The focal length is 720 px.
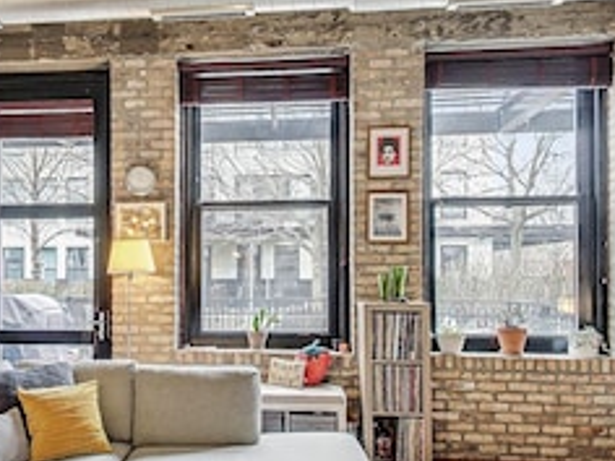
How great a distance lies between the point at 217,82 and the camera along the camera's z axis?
17.5 feet

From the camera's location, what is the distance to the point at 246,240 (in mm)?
5375

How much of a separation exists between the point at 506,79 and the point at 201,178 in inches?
89.1

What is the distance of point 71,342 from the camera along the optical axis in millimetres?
5280

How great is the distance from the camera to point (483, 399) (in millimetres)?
5049

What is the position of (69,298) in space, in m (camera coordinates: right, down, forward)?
(-1.85, 0.53, 5.33)

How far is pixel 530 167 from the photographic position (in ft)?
17.9

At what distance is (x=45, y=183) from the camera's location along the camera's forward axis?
17.8ft

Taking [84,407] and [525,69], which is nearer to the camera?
[84,407]

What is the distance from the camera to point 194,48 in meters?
5.18

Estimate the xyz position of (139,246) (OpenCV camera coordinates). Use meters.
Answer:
(-1.19, 0.12, 4.91)

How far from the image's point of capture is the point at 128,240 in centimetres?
497

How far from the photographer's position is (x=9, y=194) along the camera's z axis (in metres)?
5.42

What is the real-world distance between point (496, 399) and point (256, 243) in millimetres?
1988

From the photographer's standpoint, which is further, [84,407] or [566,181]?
[566,181]

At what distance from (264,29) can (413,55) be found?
1040 mm

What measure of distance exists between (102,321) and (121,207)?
0.88 meters

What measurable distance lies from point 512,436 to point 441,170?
6.26 ft

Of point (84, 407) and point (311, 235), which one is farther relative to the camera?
point (311, 235)

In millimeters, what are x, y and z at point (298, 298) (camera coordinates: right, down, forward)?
(-97, 513, 5355)

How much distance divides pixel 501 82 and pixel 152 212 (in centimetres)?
262
